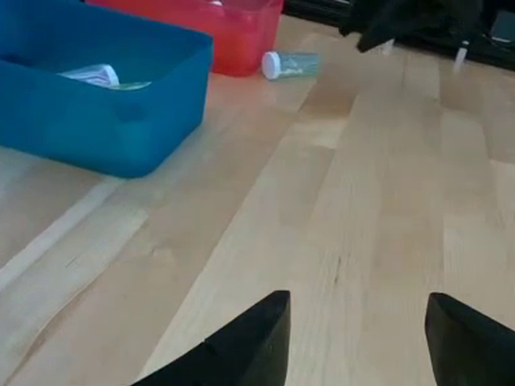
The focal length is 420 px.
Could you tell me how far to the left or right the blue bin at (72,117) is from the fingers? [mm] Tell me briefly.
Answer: For the blue bin at (72,117): 165 mm to the left.
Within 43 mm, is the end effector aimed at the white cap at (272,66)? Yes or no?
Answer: no
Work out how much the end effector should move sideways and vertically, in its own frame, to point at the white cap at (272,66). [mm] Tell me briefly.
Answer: Move 63 mm to the left and 76 mm up.
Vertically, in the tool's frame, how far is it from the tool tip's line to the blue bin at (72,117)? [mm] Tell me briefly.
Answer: Nudge it 38 mm up.
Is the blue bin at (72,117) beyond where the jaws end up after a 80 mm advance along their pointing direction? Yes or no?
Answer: yes
